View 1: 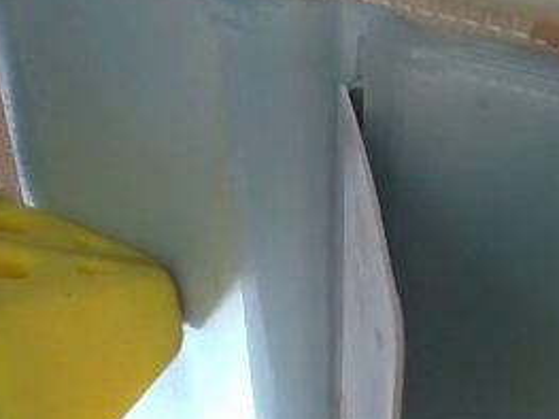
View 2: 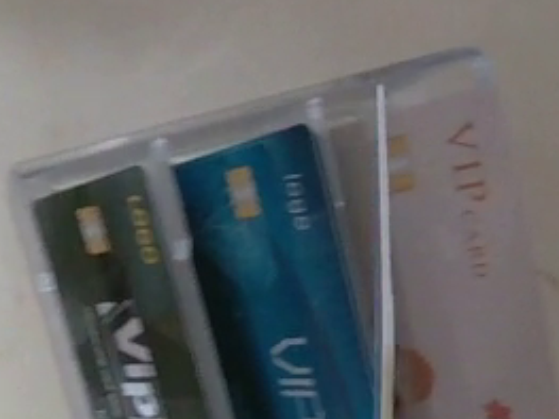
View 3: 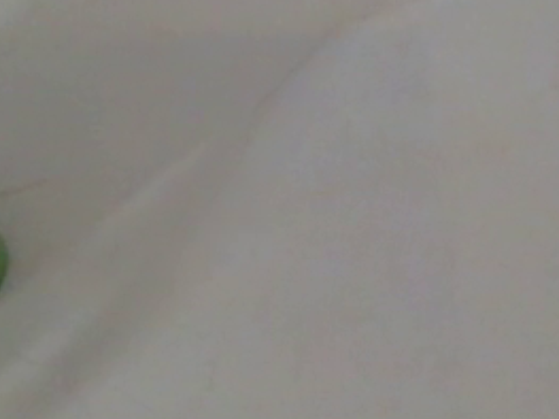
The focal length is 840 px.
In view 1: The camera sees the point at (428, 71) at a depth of 10 centimetres.
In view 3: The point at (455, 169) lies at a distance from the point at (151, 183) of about 9 centimetres.
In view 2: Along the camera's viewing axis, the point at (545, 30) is 22 centimetres out.
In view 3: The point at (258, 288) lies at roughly 22 centimetres from the camera.
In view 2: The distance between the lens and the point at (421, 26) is 22 centimetres.
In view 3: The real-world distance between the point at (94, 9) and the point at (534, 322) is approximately 22 centimetres.
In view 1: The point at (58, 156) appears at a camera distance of 15 centimetres.
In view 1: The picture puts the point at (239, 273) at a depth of 13 centimetres.
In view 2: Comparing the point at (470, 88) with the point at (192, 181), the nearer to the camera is the point at (470, 88).
